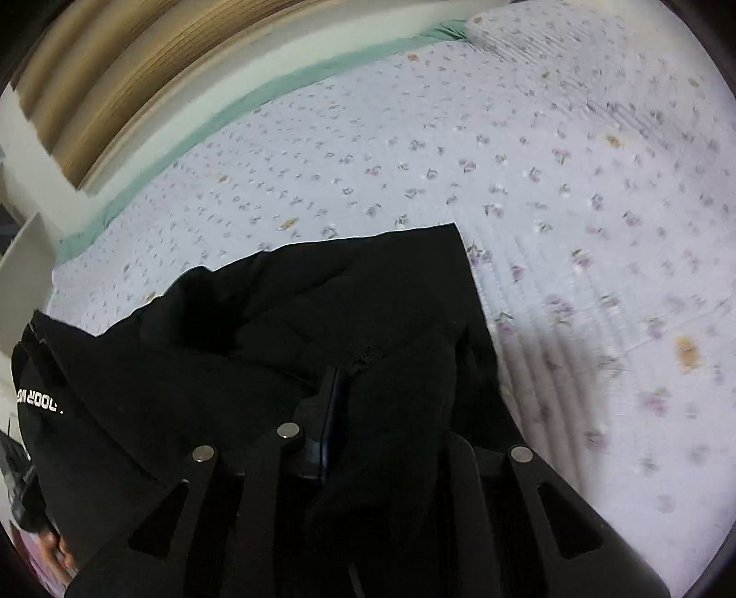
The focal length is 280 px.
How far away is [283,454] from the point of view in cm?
7.4

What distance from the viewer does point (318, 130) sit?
33.4 centimetres

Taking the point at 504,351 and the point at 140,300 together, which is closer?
the point at 504,351

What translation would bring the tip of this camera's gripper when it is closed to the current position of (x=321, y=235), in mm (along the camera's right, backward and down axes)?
(-38, -105, -104)

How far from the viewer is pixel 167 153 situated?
586 millimetres

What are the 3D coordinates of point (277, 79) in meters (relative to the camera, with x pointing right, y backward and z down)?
(-0.218, -0.504, -0.582)

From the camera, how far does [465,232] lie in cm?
18.2

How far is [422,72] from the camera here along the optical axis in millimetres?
330

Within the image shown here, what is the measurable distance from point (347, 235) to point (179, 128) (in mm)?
758

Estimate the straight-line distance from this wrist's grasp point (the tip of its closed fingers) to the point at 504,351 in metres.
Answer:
0.077

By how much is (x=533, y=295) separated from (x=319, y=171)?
0.248 meters

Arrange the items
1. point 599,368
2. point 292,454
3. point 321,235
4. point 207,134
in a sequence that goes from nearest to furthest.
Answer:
point 292,454, point 599,368, point 321,235, point 207,134

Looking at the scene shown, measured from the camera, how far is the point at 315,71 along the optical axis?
466 mm

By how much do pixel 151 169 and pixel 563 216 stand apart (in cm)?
95.9

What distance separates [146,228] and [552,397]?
0.646m

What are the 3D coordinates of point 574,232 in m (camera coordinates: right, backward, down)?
(0.140, -0.148, -0.055)

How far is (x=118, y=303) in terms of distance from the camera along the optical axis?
1.143 feet

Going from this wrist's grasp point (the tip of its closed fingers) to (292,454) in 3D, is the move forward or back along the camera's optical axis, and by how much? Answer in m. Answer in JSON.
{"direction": "back", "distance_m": 0.053}

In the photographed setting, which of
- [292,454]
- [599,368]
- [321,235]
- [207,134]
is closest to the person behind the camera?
[292,454]

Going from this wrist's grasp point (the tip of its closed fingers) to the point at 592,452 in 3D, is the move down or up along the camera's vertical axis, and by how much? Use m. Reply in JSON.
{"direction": "down", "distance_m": 0.033}

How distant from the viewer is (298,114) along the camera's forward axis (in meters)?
0.389

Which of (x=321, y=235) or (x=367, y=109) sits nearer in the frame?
(x=321, y=235)

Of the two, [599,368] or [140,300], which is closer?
[599,368]

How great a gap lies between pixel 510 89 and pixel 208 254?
429 millimetres

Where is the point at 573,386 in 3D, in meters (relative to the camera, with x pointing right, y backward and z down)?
(0.109, -0.117, 0.037)

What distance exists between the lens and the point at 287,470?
0.230ft
